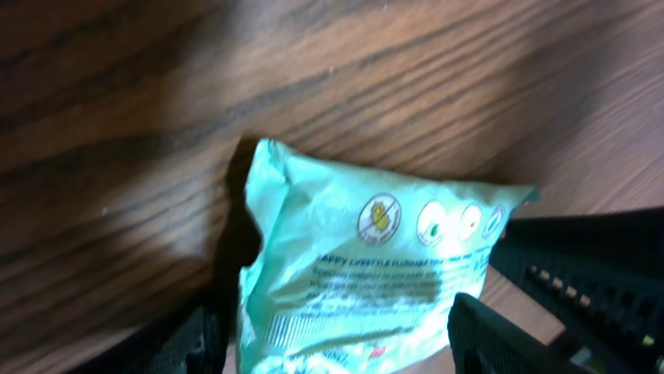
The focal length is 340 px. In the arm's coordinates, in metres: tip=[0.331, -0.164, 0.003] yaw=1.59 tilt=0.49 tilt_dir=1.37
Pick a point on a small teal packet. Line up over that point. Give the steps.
Small teal packet: at (381, 237)
Where the gripper would land: (329, 307)
Error right in the image ≈ 0.014 m
Error up in the image ≈ 0.021 m
Image right, in the arm's axes = (cos(yaw), sin(yaw)) = (cos(1.59), sin(1.59)) = (-0.019, 1.000)
Image up, in the arm's axes = (-sin(yaw), cos(yaw)) = (-1.000, -0.019)
Move = error right · image right + error up · image up = 0.014 · (-0.019, 1.000) + 0.021 · (-1.000, -0.019) = (-0.021, 0.014) m
Goal = tip + move = (0.331, -0.164) + (-0.021, 0.014) = (0.310, -0.150) m
Distance to move = √((-0.021)² + 0.014²) = 0.025 m
Lined up to begin with (within 0.02 m)? 0.025 ≥ 0.02, so no
